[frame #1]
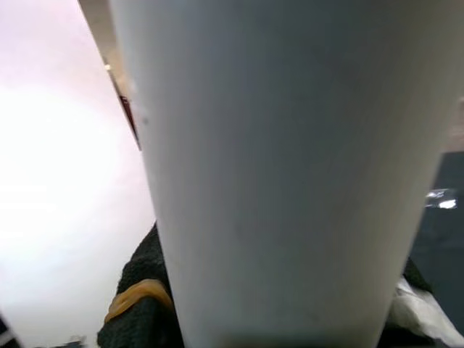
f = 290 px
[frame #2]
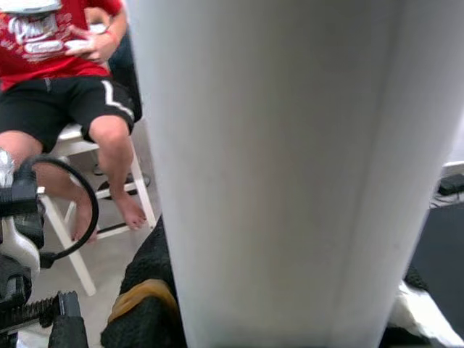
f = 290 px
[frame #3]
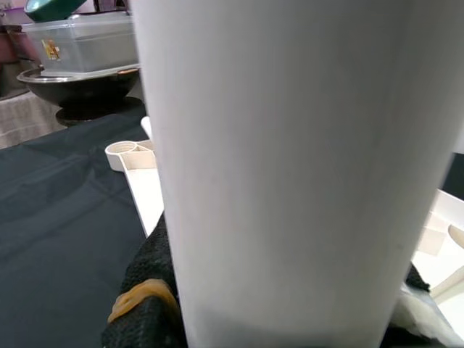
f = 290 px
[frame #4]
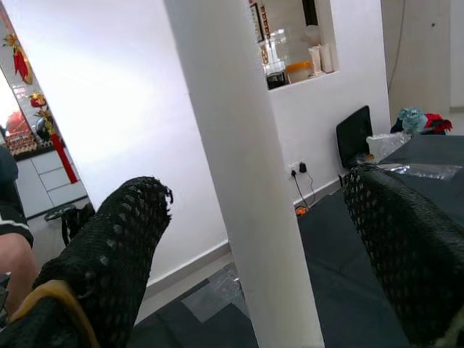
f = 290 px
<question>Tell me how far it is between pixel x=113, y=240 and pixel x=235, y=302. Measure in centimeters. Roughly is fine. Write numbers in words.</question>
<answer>thirty-four centimetres</answer>
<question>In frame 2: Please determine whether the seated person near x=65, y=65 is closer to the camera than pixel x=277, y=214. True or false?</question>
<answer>false</answer>
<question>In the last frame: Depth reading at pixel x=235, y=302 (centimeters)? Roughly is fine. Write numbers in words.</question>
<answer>thirty-seven centimetres</answer>
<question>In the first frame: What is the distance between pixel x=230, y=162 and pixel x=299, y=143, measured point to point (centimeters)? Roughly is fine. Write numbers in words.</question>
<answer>one centimetre</answer>
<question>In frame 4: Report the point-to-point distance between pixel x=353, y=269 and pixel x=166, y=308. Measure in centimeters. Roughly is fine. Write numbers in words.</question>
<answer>twenty-five centimetres</answer>
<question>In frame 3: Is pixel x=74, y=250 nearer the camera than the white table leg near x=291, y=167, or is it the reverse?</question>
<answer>the white table leg near x=291, y=167</answer>
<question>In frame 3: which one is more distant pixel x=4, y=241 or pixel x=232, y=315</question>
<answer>pixel x=4, y=241</answer>
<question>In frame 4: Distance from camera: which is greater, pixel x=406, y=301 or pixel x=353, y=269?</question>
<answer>pixel x=353, y=269</answer>
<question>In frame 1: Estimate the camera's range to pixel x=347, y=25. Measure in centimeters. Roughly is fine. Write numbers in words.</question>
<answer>four centimetres</answer>
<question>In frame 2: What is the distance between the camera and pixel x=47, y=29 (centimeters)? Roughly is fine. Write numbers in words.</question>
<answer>eighty-nine centimetres</answer>
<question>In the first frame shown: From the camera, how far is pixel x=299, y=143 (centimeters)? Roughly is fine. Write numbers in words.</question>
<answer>four centimetres</answer>
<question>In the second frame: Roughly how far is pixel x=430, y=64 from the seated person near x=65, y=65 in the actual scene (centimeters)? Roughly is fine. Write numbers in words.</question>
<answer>one hundred nine centimetres</answer>
